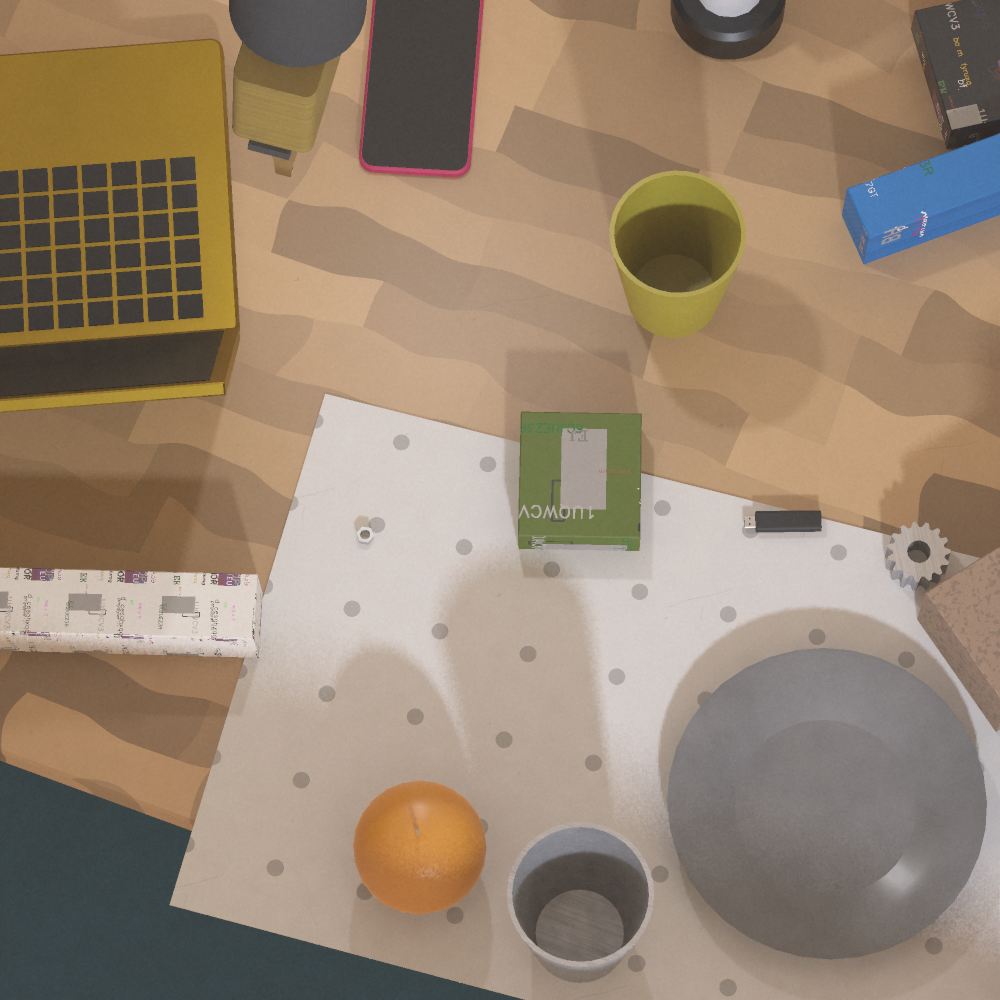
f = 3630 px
Operator: The gear near x=912, y=568 to the plate near x=827, y=803, how far? Answer in metres.
Robot: 0.16 m
Operator: How far off is the plug near x=785, y=521 from the cup near x=580, y=899? Answer in metres.
Robot: 0.27 m
Operator: Determine the distance from the point at x=79, y=55 to the point at x=825, y=835. Answer in metres.
Robot: 0.70 m
Operator: Tell me how far into the scene the plug near x=785, y=521 sits, measured from the camera. Answer in metres.
Robot: 2.26 m
Operator: How far would I have to move to get from the point at x=667, y=977 to the point at x=321, y=948 in a straight line? Answer in metres.
Robot: 0.67 m
Operator: Along the viewing direction, how far away is the plate near x=827, y=803? Answer in metres.
Robot: 2.20 m
Operator: Which is closer to where the photo was taken from, the point at x=321, y=948 or the gear near x=912, y=568?
Robot: the gear near x=912, y=568
